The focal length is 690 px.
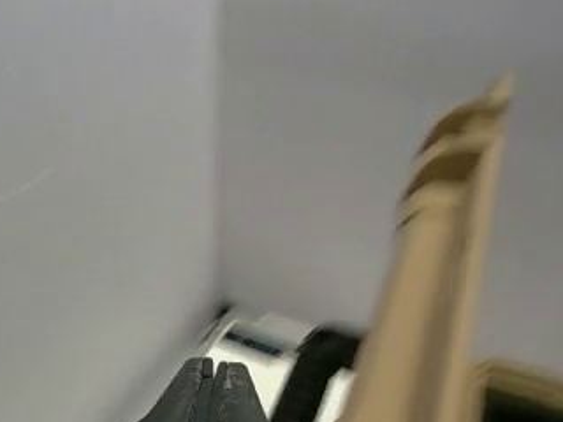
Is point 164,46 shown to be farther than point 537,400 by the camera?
Yes

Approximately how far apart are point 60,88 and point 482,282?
46.5 centimetres

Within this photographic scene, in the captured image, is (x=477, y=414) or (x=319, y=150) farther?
(x=319, y=150)

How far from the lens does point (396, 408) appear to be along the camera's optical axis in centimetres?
24.2

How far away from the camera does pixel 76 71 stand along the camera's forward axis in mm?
531

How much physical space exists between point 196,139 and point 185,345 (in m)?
0.273

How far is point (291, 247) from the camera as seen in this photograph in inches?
32.40

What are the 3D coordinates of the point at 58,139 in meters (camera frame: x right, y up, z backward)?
(-0.170, 0.054, -0.529)

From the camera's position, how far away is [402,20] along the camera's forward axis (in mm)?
641

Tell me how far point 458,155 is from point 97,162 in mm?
327

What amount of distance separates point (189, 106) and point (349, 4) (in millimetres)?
182

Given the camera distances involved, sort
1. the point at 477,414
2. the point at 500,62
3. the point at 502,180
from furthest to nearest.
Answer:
the point at 502,180 > the point at 500,62 > the point at 477,414

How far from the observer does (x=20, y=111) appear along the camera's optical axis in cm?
48.3

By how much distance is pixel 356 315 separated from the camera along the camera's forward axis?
0.833 m

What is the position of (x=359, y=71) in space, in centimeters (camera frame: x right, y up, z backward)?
(7.3, 13.0, -68.1)

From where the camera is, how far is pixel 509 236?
0.696 m

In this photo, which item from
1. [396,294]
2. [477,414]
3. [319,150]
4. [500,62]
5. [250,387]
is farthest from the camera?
[319,150]

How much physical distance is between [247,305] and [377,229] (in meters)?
0.232

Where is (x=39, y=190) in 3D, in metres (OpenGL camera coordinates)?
(-0.184, 0.015, -0.522)

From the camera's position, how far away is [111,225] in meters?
0.630

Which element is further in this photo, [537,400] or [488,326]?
[488,326]

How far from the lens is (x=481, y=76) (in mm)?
635

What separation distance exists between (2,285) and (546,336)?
0.546 meters
